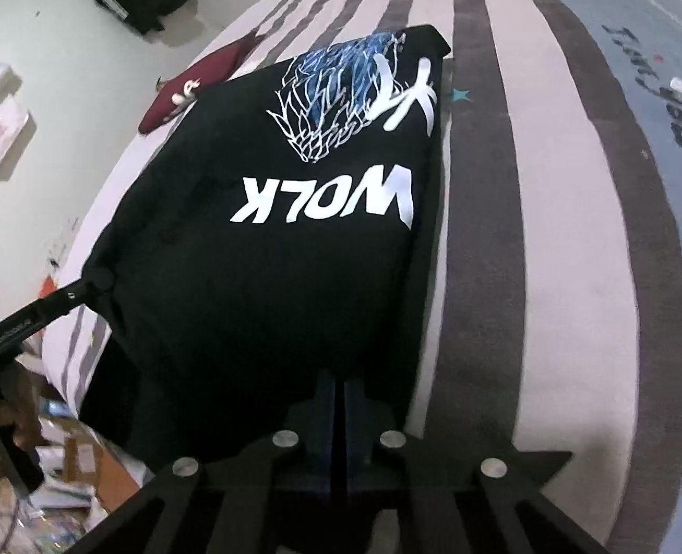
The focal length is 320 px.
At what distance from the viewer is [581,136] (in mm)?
147

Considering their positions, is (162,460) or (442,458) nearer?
(442,458)

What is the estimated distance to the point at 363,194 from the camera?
16.6cm

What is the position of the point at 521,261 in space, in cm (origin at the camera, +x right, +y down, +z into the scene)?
(8.8, -0.9, 14.1)

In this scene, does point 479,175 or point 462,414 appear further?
point 479,175

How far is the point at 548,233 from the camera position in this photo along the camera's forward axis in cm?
13.9

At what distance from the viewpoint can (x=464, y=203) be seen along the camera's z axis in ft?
0.549

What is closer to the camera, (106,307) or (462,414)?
(462,414)

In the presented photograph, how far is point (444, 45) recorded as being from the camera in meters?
0.203

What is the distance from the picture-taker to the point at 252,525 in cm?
4.6

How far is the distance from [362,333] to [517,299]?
2.95 inches

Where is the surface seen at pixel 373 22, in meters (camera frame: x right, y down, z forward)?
(0.045, -0.344, 0.333)

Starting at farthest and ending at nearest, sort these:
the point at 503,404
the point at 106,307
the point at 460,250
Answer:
the point at 106,307, the point at 460,250, the point at 503,404

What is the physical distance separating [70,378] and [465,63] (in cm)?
58.8

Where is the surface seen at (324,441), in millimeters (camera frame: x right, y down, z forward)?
(-4, 42, 74)

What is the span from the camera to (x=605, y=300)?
4.44 inches

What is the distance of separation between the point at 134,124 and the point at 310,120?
7.142 ft

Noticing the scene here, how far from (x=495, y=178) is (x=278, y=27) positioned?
630 mm

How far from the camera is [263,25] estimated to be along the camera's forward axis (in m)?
0.601

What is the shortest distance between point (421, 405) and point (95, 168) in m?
2.153

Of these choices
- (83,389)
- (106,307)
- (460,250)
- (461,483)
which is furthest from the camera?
(83,389)

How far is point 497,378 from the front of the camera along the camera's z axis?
12.5 centimetres

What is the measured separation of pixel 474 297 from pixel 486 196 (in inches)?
2.35
